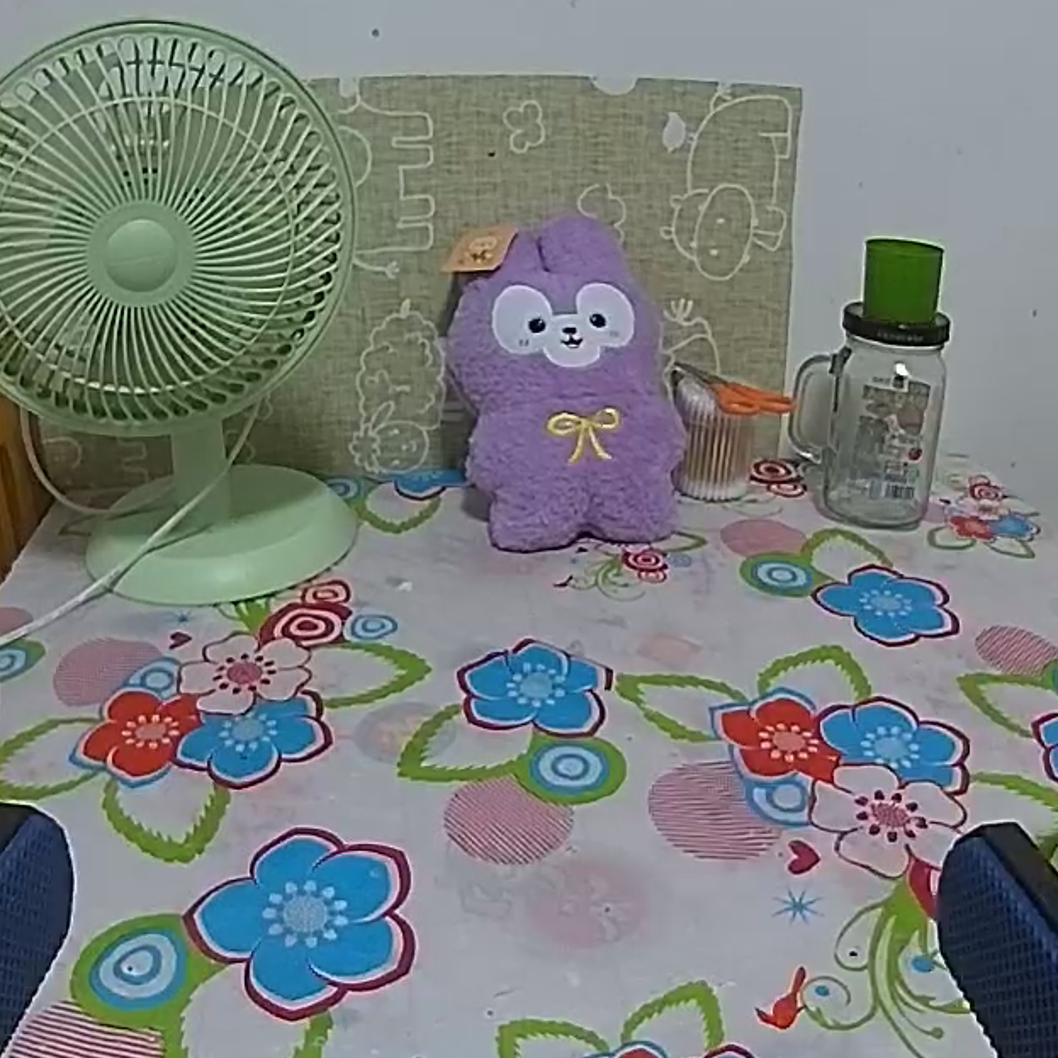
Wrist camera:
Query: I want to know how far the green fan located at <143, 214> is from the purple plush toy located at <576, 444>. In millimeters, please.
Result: 291 millimeters
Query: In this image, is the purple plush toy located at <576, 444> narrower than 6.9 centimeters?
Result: no
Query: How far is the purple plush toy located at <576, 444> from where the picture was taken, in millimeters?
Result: 628 millimeters
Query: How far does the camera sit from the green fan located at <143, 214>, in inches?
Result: 17.9 inches
